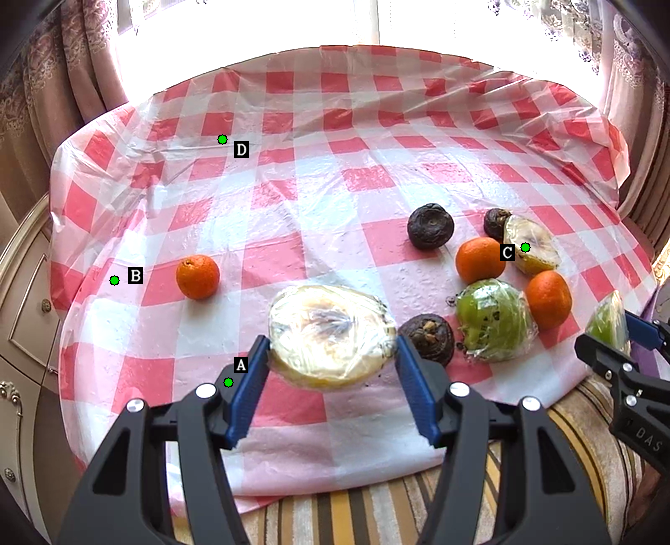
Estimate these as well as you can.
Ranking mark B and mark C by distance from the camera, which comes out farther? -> mark B
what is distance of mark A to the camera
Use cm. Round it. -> 8
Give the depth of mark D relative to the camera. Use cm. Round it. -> 37
